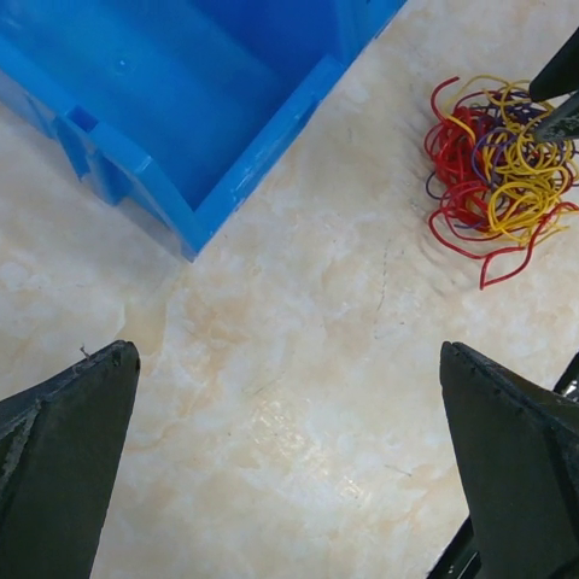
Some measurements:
What is the lateral distance, with direction, from the gripper tips to the blue bin at pixel (174, 87)?

Looks like 72 mm to the left.

The blue bin at pixel (174, 87) — how far ahead of the fingertips along the approach axis?

About 229 mm along the axis.

